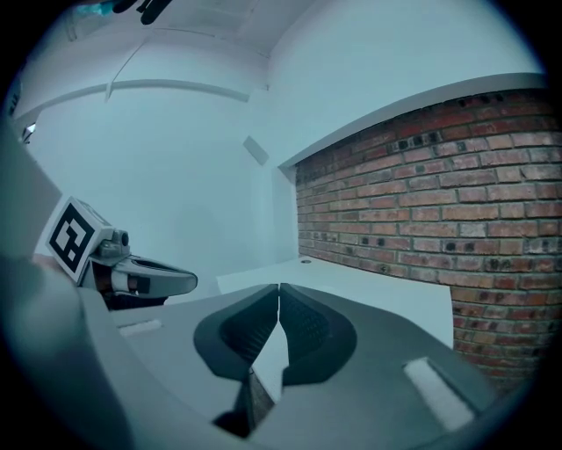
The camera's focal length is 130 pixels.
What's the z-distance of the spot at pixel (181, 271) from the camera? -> Roughly 15.0 centimeters from the viewpoint.
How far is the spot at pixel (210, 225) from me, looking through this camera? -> It's roughly 77.7 centimeters from the lens.
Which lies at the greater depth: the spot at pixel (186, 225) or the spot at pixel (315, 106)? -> The spot at pixel (186, 225) is the farther one.
